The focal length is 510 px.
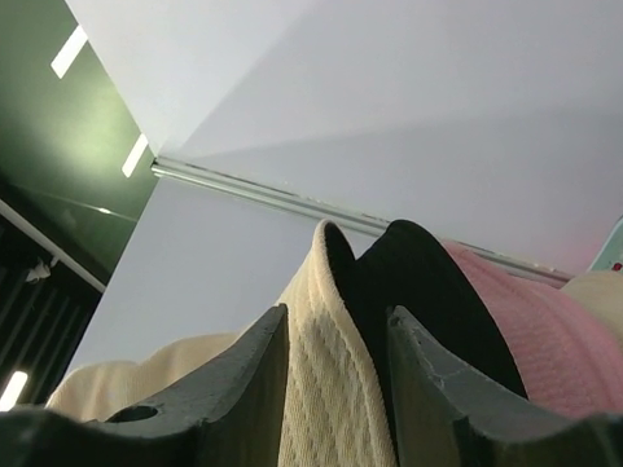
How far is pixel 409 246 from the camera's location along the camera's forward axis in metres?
0.186

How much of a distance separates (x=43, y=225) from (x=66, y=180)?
23.74 inches

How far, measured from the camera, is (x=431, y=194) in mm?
871

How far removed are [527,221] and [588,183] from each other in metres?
0.161

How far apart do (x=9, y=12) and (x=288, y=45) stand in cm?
69.9

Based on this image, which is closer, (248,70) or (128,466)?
(128,466)

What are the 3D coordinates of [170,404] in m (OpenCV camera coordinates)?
(-0.022, 0.027, 0.078)

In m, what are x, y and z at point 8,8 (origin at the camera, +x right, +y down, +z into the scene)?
(-0.579, -0.430, 1.026)

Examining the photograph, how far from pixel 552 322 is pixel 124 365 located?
176mm

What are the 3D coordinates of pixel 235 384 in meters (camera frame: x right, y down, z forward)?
(-0.013, 0.027, 0.088)

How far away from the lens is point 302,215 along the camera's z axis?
1.062 meters

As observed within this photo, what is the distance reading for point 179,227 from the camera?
105.8cm

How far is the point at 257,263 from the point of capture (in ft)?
3.362

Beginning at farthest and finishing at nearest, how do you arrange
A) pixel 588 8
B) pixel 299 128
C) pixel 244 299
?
pixel 244 299, pixel 299 128, pixel 588 8

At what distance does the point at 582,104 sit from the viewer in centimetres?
56.8

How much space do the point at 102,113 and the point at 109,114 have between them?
0.022m

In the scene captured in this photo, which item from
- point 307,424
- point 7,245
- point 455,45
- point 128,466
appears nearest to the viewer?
point 128,466

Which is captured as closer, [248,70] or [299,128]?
[248,70]

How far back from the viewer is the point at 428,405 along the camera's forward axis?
0.082 meters

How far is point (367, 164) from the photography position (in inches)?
33.59

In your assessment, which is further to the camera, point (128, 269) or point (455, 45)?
point (128, 269)

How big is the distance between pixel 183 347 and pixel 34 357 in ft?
9.450

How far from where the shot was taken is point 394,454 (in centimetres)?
12.2
